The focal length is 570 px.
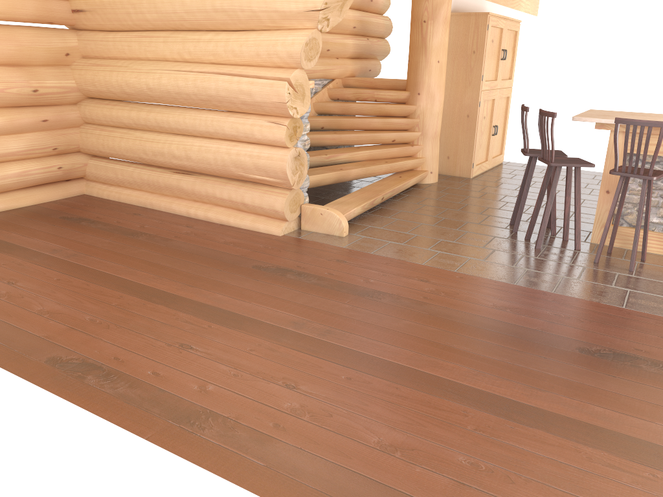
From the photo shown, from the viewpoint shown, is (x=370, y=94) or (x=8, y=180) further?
(x=370, y=94)

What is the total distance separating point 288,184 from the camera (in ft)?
18.6

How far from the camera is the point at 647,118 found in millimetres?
5657

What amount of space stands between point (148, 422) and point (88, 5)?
215 inches

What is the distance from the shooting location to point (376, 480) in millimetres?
2505

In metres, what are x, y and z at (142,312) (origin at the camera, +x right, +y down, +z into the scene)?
(-1.33, 0.45, 4.05)

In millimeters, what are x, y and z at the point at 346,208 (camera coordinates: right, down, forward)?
(157, -437, 6202)

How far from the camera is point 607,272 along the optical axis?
5097 mm

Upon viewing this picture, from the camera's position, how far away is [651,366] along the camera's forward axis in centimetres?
352

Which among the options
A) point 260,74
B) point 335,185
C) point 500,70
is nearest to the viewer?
point 260,74

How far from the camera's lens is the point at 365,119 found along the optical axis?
8020mm

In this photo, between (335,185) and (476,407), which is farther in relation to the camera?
(335,185)

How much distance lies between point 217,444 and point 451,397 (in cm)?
128

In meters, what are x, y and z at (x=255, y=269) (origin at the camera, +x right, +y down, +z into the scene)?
(-0.65, 0.18, 4.91)

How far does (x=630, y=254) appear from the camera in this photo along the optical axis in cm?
558

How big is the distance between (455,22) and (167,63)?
14.7ft

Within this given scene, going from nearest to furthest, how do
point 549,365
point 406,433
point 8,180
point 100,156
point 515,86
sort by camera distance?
1. point 406,433
2. point 549,365
3. point 8,180
4. point 100,156
5. point 515,86

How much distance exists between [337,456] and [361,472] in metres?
0.15

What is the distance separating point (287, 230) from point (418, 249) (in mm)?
1363

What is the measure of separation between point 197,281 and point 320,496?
2571 millimetres

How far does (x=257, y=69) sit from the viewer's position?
560 centimetres

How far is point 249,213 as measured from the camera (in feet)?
20.0

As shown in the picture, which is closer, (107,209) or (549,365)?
(549,365)
